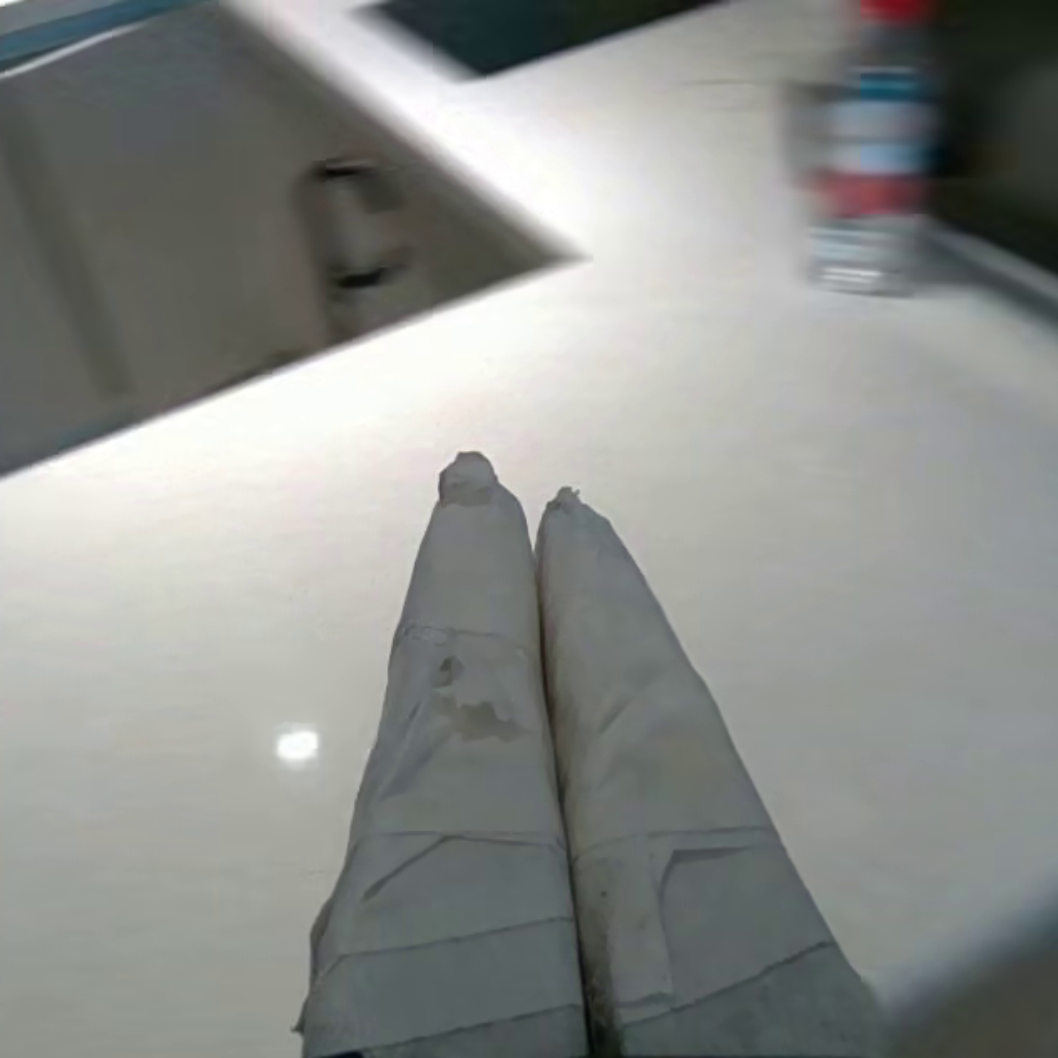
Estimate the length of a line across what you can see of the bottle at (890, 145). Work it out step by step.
Physical size ≈ 7.8 cm
Edges: (822, 139), (930, 150)
Apparent size = √((930 - 822)² + (150 - 139)²) = 109 px
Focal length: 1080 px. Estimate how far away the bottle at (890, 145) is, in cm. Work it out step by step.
Distance from the camera = focal length · physical size / apparent size = 1080 · 7.8 / 109 = 77.3 cm
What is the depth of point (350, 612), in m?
0.646
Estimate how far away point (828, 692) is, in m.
0.567
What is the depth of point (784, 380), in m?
0.754
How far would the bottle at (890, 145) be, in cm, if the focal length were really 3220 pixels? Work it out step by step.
Distance from the camera = focal length · physical size / apparent size = 3220 · 7.8 / 109 = 230.4 cm
